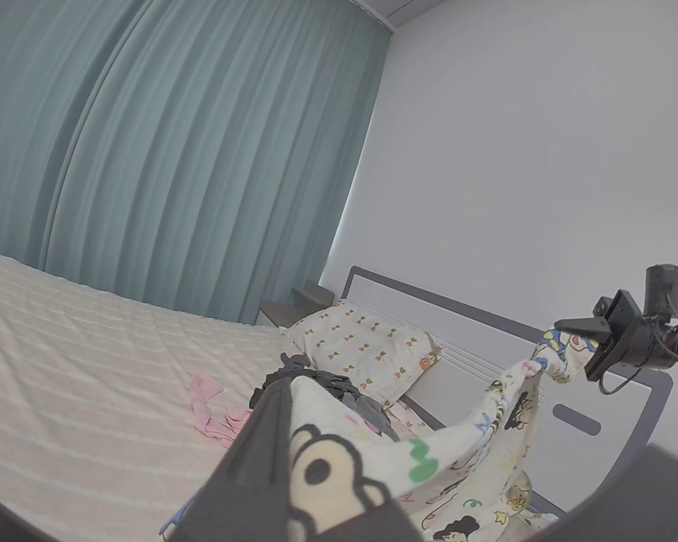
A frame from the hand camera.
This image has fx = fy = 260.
The point at 380,302 is at a depth of 1.30 metres.
The point at 107,408 has a depth from the camera of 0.39 metres.
The estimated distance from the point at 107,408 to the point at 146,40 is 1.71 metres.
The point at 169,191 appears at a camera distance of 1.12 metres.
The scene depth at the point at 146,40 is 0.82 metres.
The 3D distance between the point at 380,302 and the point at 169,191 comes to 1.24 metres.
